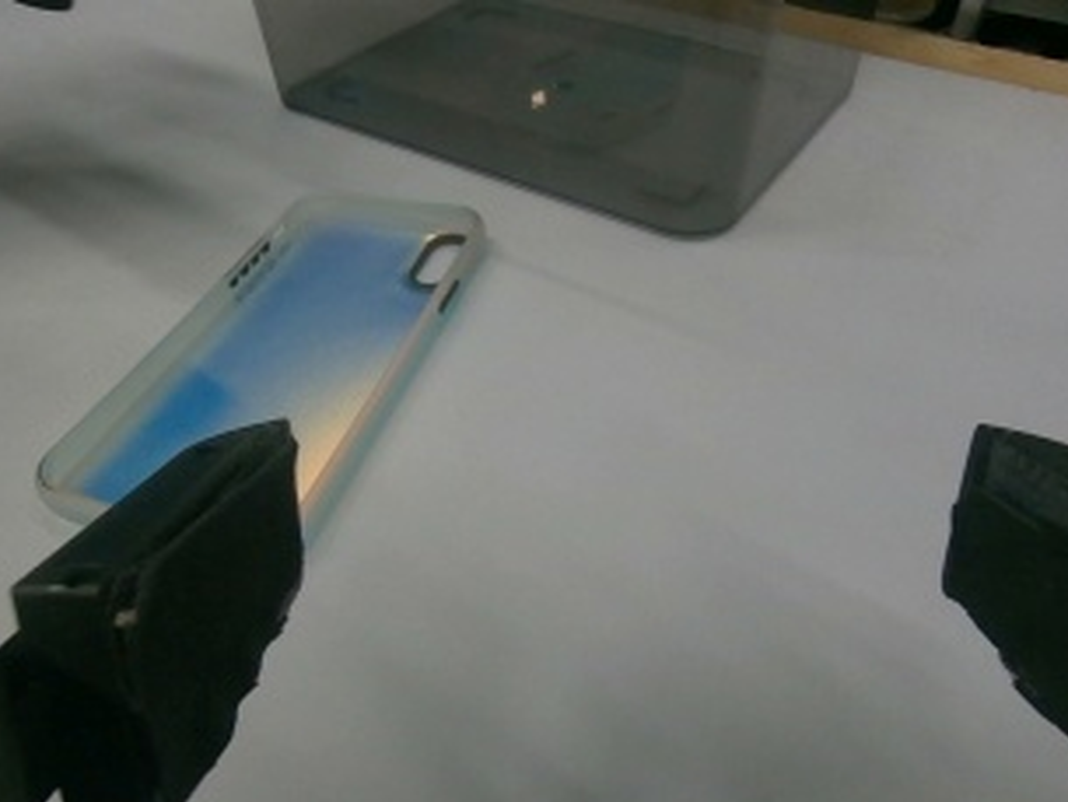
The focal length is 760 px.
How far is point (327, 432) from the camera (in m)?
0.21
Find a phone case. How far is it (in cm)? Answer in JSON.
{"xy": [295, 344], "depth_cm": 23.6}
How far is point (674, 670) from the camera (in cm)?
16.3
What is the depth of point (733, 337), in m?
0.23
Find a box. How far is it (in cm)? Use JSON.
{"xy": [635, 106], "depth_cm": 24.4}
